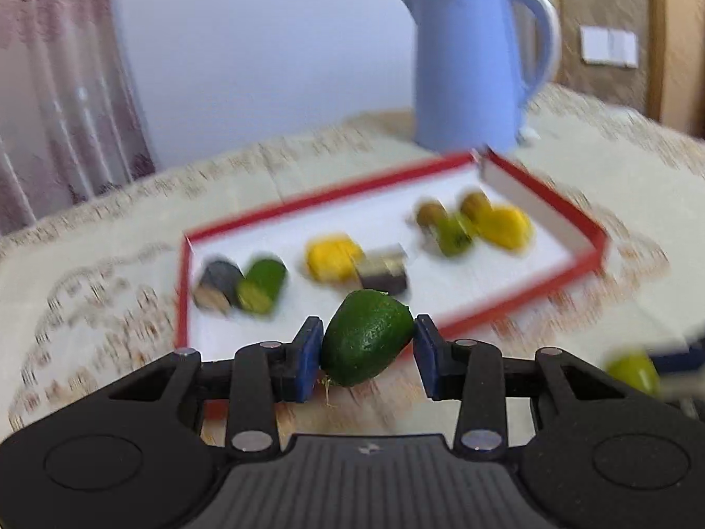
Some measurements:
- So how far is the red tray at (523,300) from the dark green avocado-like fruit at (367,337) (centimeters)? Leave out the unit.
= 15.3
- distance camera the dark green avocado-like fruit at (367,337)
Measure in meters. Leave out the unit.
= 0.136
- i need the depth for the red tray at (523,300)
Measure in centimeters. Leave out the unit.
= 24.7
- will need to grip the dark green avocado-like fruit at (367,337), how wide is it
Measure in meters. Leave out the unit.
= 0.028
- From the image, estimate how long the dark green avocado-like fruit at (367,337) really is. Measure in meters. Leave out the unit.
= 0.040
